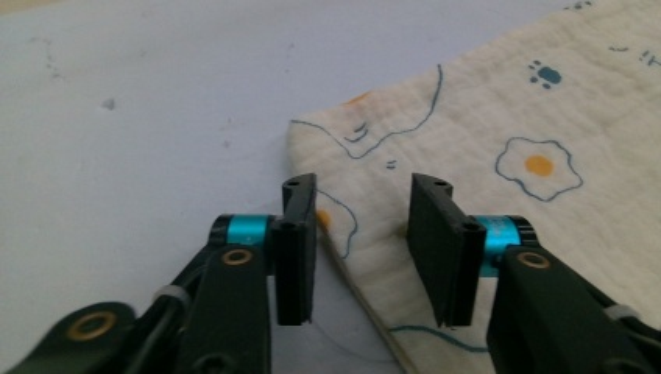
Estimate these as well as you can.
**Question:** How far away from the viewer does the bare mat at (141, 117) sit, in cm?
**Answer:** 14.2 cm

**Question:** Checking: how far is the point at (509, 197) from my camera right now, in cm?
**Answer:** 12.1 cm

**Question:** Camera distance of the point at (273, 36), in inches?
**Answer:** 6.6 in

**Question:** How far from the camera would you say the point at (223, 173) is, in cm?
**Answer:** 12.7 cm

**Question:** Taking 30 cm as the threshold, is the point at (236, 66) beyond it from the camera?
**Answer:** no

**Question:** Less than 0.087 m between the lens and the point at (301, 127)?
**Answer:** no

